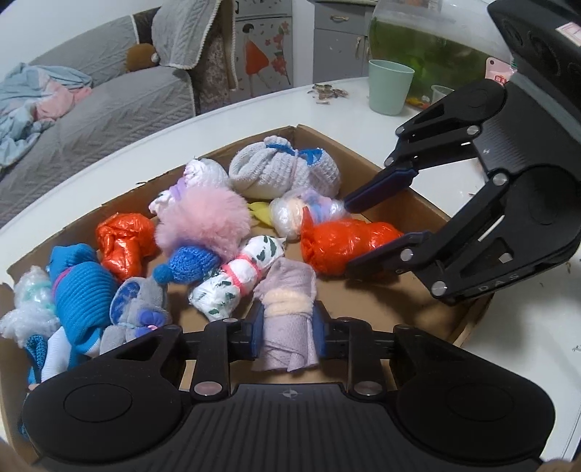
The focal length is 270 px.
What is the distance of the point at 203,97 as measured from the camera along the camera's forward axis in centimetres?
97.2

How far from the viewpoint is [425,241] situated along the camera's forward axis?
12.0 centimetres

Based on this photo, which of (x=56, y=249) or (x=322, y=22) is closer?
(x=56, y=249)

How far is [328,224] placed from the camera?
17.8 cm

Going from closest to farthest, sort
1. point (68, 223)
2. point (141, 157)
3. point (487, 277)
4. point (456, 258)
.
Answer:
1. point (487, 277)
2. point (456, 258)
3. point (68, 223)
4. point (141, 157)

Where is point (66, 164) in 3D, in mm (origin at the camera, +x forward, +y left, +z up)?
(698, 803, 292)

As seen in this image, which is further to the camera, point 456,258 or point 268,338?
point 268,338

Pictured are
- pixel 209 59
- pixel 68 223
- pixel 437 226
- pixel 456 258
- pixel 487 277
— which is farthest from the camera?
pixel 209 59

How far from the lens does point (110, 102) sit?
0.74 m

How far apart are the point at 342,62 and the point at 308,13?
1.168 feet

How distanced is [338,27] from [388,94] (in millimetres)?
1049

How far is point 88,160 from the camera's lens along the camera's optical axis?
75.9 cm

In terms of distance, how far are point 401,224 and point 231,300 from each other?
0.13 m

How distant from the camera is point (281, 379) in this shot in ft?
0.47

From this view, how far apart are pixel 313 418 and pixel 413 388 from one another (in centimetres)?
2.7

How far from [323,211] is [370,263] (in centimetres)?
5.6

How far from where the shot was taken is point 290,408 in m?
0.05

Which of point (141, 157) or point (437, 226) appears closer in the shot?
point (437, 226)

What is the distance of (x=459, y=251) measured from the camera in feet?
0.37

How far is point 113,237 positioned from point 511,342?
31.1 cm

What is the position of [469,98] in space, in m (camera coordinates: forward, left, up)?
(0.122, -0.109, 0.090)

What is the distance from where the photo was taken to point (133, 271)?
0.17 meters

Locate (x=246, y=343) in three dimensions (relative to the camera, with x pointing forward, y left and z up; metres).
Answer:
(0.106, 0.018, -0.040)
